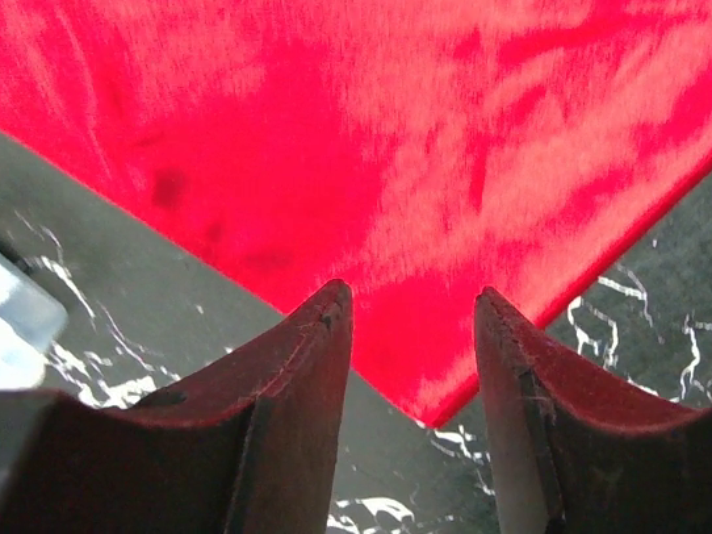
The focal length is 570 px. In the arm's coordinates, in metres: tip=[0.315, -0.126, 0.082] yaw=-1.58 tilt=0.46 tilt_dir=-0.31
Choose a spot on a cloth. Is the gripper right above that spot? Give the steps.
Cloth: at (400, 99)
Where the gripper would land: (386, 195)
Error right in the picture ≈ 0.006 m
Error up in the picture ≈ 0.036 m
Picture right, in the arm's axes = (cos(yaw), sin(yaw)) = (cos(-1.58), sin(-1.58)) = (-0.009, -1.000)
Picture up, in the arm's axes = (-sin(yaw), cos(yaw)) = (1.000, -0.009)
Move = error right × picture right + error up × picture up = 0.006 × (-0.009, -1.000) + 0.036 × (1.000, -0.009) = (0.036, -0.006) m
New position = tip + move = (0.315, -0.126) + (0.036, -0.006) = (0.351, -0.132) m
Distance to move = √(0.036² + (-0.006)²) = 0.036 m
Lined up (within 0.02 m)? 0.036 ≥ 0.02, so no
